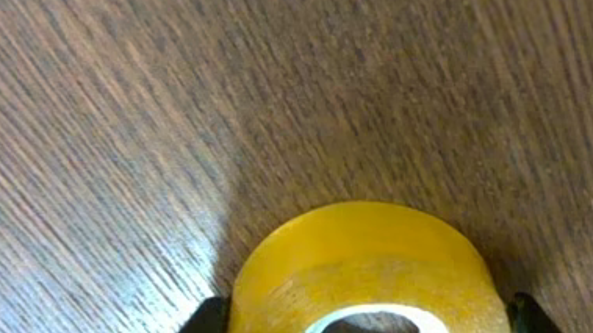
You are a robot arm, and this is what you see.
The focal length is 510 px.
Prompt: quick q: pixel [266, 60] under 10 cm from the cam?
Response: Yes.

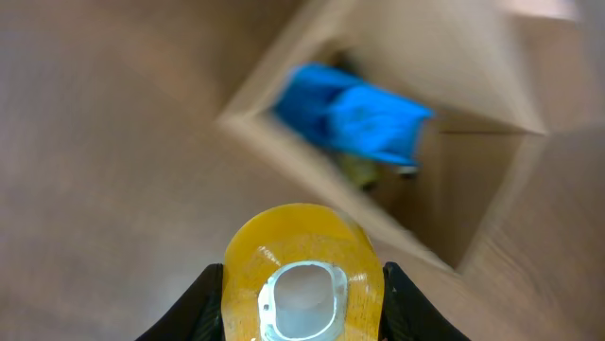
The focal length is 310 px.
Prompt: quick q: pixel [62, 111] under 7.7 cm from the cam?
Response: No.

